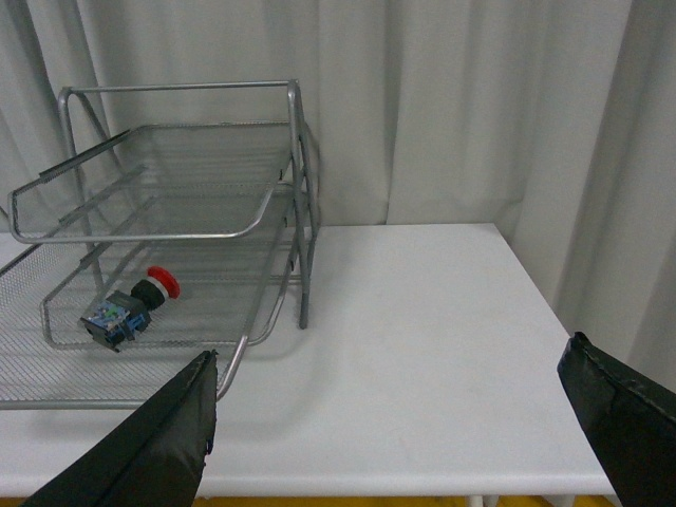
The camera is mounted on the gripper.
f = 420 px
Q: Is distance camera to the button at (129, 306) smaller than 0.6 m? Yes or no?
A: Yes
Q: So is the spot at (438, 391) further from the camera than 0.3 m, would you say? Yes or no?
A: Yes
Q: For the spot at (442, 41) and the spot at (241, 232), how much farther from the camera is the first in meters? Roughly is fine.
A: 0.20
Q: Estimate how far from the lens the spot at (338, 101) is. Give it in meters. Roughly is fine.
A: 0.63
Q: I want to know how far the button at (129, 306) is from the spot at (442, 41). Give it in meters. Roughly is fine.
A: 0.52
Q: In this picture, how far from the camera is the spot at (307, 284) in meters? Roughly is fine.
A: 0.56
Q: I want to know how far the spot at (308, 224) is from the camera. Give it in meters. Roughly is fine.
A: 0.75
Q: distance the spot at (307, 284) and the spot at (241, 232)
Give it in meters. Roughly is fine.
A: 0.19
